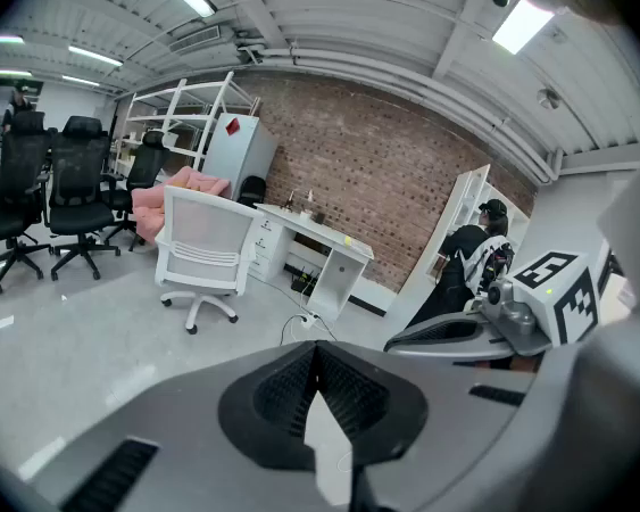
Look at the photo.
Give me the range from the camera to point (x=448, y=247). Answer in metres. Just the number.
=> 1.02
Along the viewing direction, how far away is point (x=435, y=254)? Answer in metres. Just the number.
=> 1.51
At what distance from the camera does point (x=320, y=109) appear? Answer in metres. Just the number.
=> 1.67
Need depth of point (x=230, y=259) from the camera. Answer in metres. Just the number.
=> 0.86
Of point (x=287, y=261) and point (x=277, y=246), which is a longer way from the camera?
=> point (x=287, y=261)
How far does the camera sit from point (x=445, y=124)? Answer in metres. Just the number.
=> 1.41
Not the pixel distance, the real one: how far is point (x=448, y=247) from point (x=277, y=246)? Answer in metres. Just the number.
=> 1.43
